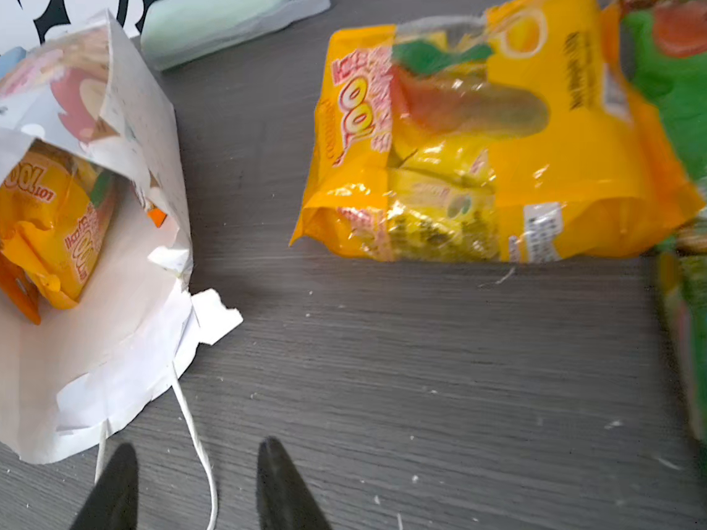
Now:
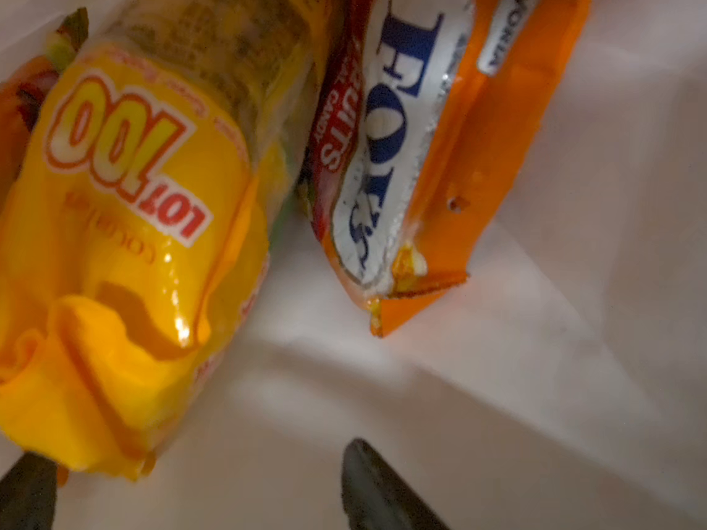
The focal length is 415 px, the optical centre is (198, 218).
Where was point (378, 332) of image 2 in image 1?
[157, 226]
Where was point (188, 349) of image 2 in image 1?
[54, 231]
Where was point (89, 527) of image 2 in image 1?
[54, 338]
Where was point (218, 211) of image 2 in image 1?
[57, 192]
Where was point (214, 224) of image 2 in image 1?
[56, 196]
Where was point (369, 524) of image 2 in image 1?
on the gripper
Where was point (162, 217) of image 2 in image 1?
[39, 197]
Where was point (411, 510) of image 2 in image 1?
on the gripper
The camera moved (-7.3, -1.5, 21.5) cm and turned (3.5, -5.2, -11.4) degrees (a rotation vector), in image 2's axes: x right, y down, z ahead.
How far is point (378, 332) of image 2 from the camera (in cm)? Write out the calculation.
Same point in image 1: (157, 226)
Lens distortion: small, but non-square pixels can throw off triangulation
Estimated depth ≈ 15.4 cm
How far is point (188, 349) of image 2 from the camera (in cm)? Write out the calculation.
Same point in image 1: (54, 231)
Lens distortion: small, but non-square pixels can throw off triangulation
Estimated depth ≈ 8.1 cm
